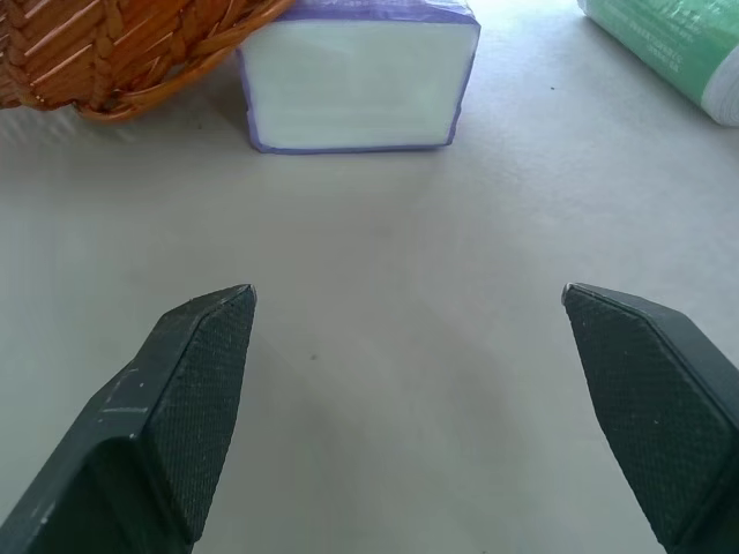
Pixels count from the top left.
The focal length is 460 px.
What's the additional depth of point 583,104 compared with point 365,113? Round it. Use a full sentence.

The extra depth of point 583,104 over point 365,113 is 4 centimetres.

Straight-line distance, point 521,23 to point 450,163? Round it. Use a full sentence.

The vector from point 521,23 to point 450,163 has a length of 16 centimetres.

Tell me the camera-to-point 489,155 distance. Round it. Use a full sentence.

In this image, the depth of point 489,155 is roughly 21 centimetres.

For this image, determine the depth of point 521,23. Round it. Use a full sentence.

Looking through the camera, point 521,23 is about 30 centimetres away.

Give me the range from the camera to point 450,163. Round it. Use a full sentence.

Relative to the camera, point 450,163 sits at a depth of 21 centimetres.

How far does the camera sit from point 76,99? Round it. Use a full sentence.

Point 76,99 is at a depth of 18 centimetres.

